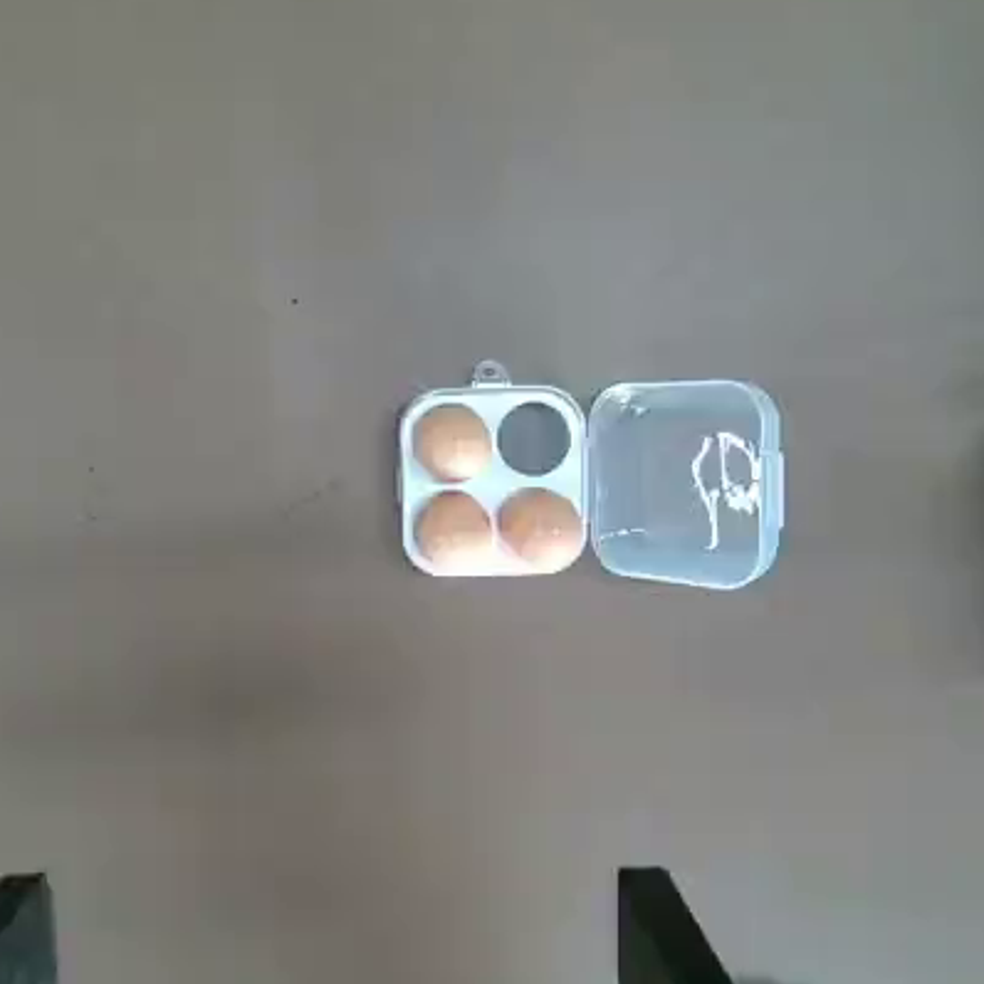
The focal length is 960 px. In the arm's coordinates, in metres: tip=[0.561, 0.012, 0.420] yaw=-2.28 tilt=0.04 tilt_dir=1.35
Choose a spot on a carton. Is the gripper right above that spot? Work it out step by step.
Carton: at (584, 483)
Going straight down, the gripper lands at: (406, 547)
Offset right in the picture ≈ 0.098 m
Offset up in the picture ≈ 0.035 m
Picture right, in the arm's axes = (cos(yaw), sin(yaw)) = (cos(-2.28), sin(-2.28)) = (-0.651, -0.759)
Picture up, in the arm's axes = (-sin(yaw), cos(yaw)) = (0.759, -0.651)
Move = offset right × picture right + offset up × picture up = 0.098 × (-0.651, -0.759) + 0.035 × (0.759, -0.651) = (-0.037, -0.097) m
Target = tip + move = (0.561, 0.012) + (-0.037, -0.097) = (0.524, -0.085) m
Length of the move = √((-0.037)² + (-0.097)²) = 0.104 m
Lined up (within 0.02 m)? 0.104 ≥ 0.02, so no
